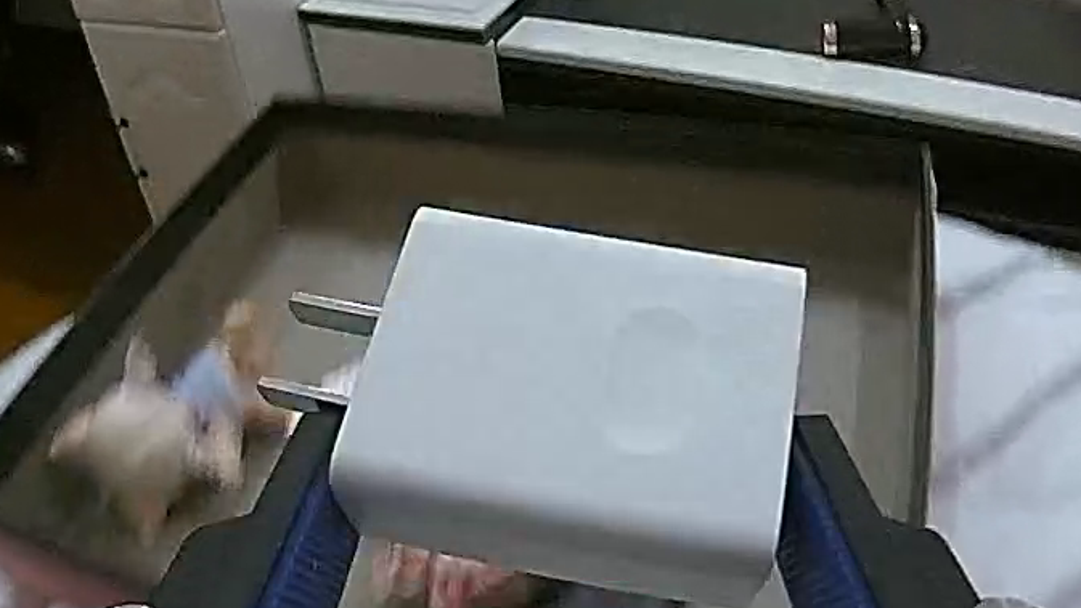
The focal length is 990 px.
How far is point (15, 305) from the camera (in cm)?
152.2
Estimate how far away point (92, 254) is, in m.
1.630
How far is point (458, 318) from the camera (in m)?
0.116
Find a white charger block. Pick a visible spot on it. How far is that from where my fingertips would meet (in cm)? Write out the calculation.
Where the fingertips would meet: at (567, 465), depth ≈ 12.9 cm
White charger block: at (564, 406), depth ≈ 10.9 cm
Ahead = object depth − fingertip depth = 10.9 − 12.9 = -2.0 cm
Right of the fingertips ≈ 0.0 cm
Down from the fingertips ≈ -1.3 cm
Straight-line distance = √(ahead² + right² + down²) = √((-2.0)² + 0.0² + (-1.3)²) = 2.4 cm
